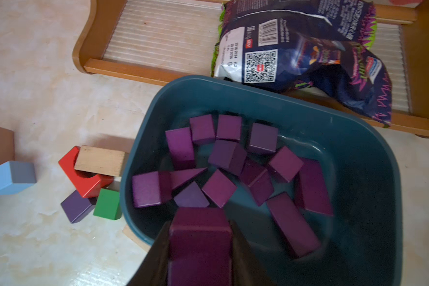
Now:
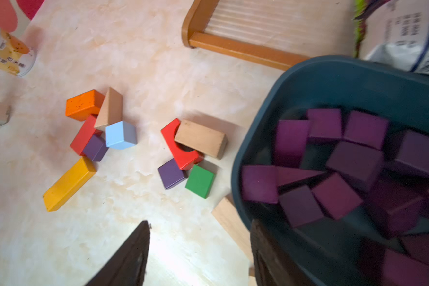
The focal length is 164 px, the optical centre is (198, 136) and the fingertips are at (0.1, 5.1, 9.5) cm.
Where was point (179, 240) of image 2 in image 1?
[94, 272]
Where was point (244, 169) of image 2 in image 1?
[133, 180]
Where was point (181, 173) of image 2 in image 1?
[88, 201]
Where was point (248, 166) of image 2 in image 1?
[137, 176]
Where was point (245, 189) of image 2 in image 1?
[135, 198]
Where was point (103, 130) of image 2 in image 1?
out of view
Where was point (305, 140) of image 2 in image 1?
[191, 144]
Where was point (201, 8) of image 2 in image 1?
[92, 36]
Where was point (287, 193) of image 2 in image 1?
[181, 192]
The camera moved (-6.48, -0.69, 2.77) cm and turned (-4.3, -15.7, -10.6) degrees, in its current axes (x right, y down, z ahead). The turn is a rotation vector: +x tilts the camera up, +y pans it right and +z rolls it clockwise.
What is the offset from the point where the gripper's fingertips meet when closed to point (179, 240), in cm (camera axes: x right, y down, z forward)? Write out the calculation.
Same point in image 1: (94, 272)
Lens distortion: small
With the camera's turn undone = (94, 272) rotated by (4.3, 15.7, 10.6) degrees = (135, 223)
Parallax in x = 135 − 179 = -44 px
Pixels from centre = 135 − 198 = -63 px
Depth = (focal length × move right − pixels from centre × move ahead) / parallax = (164 × (-6.48) − (-63) × 2.77) / (-44) = (-1062.72 − (-174.51)) / (-44) = -888.21 / (-44) = 20.2 cm
Right of the camera ≈ -2.3 cm
Down from the camera ≈ 12.0 cm
From the fingertips = (right, down, depth) − fingertips = (-2.3, 12.0, 20.2) − (0.1, 5.1, 9.5) = (-2.4, 6.9, 10.7) cm
Is that point where the fingertips would close? no
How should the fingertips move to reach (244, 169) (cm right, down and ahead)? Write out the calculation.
Same point in image 1: (133, 180)
Lens distortion: small
With the camera's turn undone = (133, 180) rotated by (4.3, 15.7, 10.6) degrees = (176, 157)
Parallax in x = 176 − 244 = -68 px
Pixels from centre = 176 − 198 = -22 px
Depth = (focal length × move right − pixels from centre × move ahead) / parallax = (164 × (-6.48) − (-22) × 2.77) / (-68) = (-1062.72 − (-60.94)) / (-68) = -1001.78 / (-68) = 14.7 cm
Right of the camera ≈ 4.2 cm
Down from the camera ≈ 2.7 cm
From the fingertips = (right, down, depth) − fingertips = (4.2, 2.7, 14.7) − (0.1, 5.1, 9.5) = (4.1, -2.4, 5.2) cm
Is that point where the fingertips would close? no
